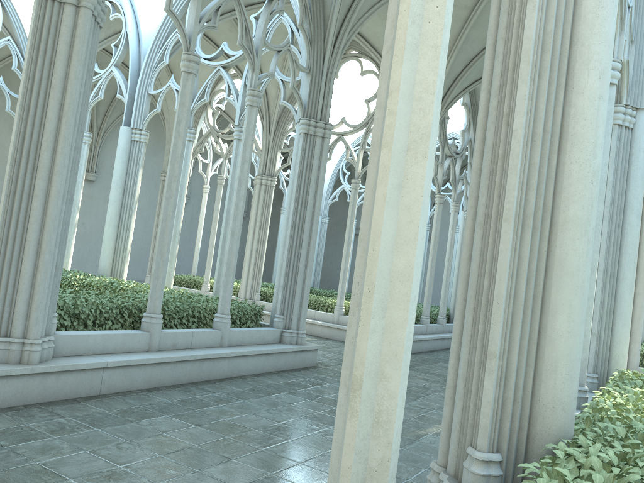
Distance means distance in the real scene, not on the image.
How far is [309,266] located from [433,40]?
7672 mm

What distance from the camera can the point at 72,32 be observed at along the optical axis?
5410 mm

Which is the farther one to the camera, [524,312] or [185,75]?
[185,75]

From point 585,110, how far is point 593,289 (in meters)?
3.16

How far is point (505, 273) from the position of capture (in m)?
2.74

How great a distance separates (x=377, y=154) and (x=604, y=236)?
6002 mm

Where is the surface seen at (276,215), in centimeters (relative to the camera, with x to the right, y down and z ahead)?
(-243, -139, 2971)

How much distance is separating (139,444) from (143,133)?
8.53 meters

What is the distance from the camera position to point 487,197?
3022 mm

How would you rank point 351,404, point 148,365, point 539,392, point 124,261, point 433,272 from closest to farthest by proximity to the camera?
point 351,404
point 539,392
point 148,365
point 124,261
point 433,272

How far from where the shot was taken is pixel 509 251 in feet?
9.01

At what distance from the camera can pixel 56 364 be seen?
5365mm

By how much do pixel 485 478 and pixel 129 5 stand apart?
41.9ft

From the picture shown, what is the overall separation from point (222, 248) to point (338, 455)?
882 cm

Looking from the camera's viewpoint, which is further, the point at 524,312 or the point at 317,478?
the point at 317,478

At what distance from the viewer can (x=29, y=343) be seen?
5.21m

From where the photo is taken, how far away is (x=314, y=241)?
30.3 feet

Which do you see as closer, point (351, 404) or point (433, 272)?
point (351, 404)

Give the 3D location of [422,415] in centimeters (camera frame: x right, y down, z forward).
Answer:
(124, 213, 683)

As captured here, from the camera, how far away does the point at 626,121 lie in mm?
6780

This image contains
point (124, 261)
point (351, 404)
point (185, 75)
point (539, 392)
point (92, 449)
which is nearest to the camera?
point (351, 404)

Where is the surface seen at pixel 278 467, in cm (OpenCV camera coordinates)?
(-34, 178, 439)

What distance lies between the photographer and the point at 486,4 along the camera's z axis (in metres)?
11.5
